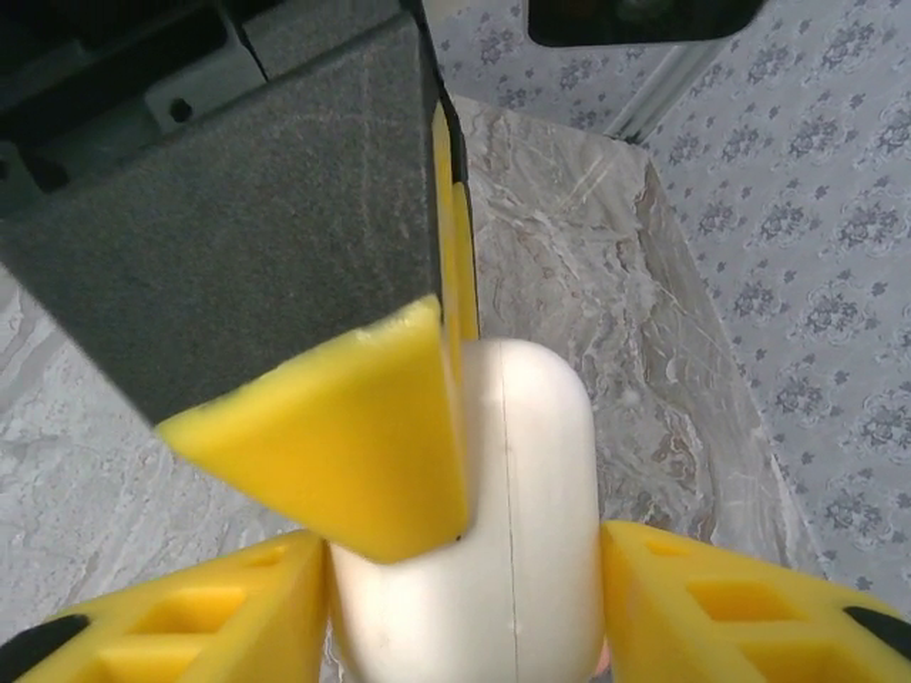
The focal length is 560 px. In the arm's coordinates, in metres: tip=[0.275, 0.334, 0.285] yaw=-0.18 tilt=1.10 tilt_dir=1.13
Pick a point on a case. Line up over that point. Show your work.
Case: pixel (506, 498)
Going straight down, the gripper lands at: (464, 552)
Gap right in the image: about -0.002 m
Gap up in the image: about 0.004 m
Image right, in the arm's axes = (cos(yaw), sin(yaw)) = (cos(-0.18), sin(-0.18)) = (0.984, -0.179)
Image up, in the arm's axes = (-sin(yaw), cos(yaw)) = (0.179, 0.984)
Move = gap right * image right + gap up * image up = -0.002 * (0.984, -0.179) + 0.004 * (0.179, 0.984) = (-0.001, 0.004) m
Goal = tip + move = (0.275, 0.334) + (-0.001, 0.004) = (0.274, 0.338) m
Distance to move = sqrt((-0.001)^2 + 0.004^2) = 0.004 m
Already lined up (within 0.02 m)? 0.004 < 0.02, so yes
